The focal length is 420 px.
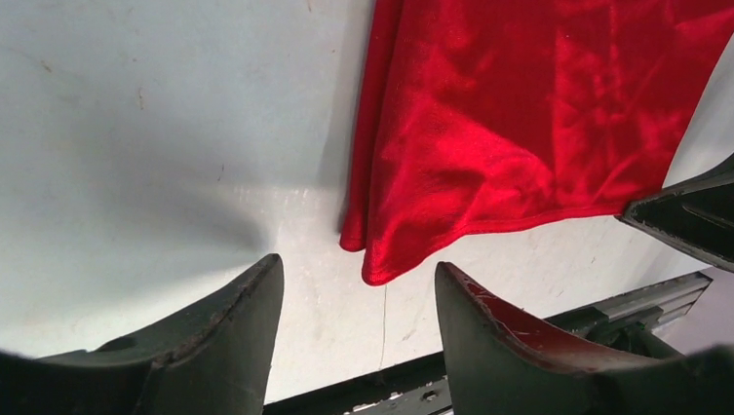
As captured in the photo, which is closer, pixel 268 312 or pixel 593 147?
pixel 268 312

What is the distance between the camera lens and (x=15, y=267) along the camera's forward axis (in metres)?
0.107

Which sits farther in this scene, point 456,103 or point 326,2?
point 456,103

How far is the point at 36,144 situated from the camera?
0.097 meters

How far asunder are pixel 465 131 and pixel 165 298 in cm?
12.9

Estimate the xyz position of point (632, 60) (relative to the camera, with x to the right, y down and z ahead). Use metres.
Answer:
(0.140, -0.078, 0.223)

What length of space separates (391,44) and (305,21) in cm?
3.1

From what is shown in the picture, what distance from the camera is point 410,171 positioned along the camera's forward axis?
0.537 ft

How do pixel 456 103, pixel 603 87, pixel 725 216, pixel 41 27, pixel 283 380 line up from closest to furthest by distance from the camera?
1. pixel 41 27
2. pixel 456 103
3. pixel 283 380
4. pixel 603 87
5. pixel 725 216

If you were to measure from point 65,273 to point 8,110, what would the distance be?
4.7cm

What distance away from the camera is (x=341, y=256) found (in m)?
0.174

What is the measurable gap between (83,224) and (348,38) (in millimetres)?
92

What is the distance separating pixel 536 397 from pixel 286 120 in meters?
0.101

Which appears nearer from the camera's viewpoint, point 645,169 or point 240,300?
point 240,300

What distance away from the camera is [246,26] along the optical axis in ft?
0.363

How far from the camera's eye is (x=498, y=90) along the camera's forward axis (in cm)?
17.4

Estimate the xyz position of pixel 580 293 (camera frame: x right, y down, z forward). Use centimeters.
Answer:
(18.8, 7.6, 36.7)

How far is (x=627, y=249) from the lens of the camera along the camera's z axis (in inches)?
14.86

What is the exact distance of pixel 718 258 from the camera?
0.869 ft

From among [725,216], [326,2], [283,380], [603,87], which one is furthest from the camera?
[725,216]

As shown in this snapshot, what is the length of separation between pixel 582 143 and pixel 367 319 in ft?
0.498

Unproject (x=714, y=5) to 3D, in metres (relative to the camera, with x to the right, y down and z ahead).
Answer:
(0.196, -0.114, 0.241)

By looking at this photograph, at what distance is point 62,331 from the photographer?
12.3cm
